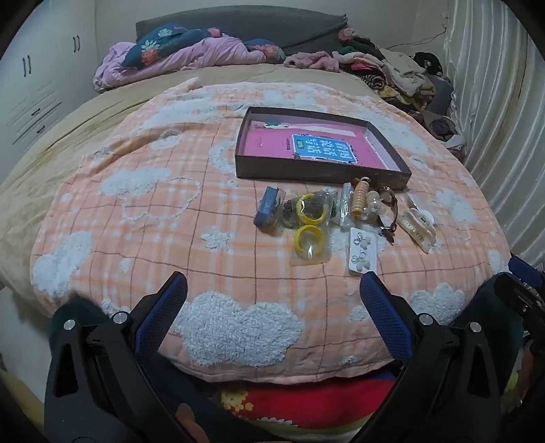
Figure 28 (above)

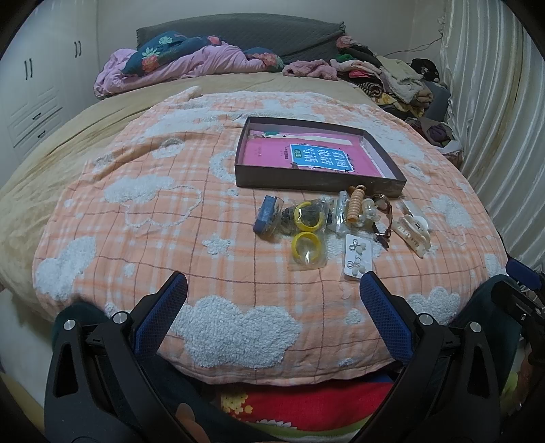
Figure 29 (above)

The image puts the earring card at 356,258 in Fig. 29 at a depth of 243 millimetres.
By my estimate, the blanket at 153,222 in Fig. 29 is 263 millimetres from the camera.
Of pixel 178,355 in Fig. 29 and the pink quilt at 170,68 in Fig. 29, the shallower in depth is pixel 178,355 in Fig. 29.
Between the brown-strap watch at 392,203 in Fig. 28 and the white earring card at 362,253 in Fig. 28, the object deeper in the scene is the brown-strap watch.
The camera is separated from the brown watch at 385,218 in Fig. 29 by 310 millimetres.
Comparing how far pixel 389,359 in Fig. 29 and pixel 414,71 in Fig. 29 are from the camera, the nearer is pixel 389,359 in Fig. 29.
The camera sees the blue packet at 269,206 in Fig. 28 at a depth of 245 millimetres.
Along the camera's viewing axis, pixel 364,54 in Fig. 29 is 1348 millimetres out.
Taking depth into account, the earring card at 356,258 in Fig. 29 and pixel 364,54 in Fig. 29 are 2035 millimetres apart.
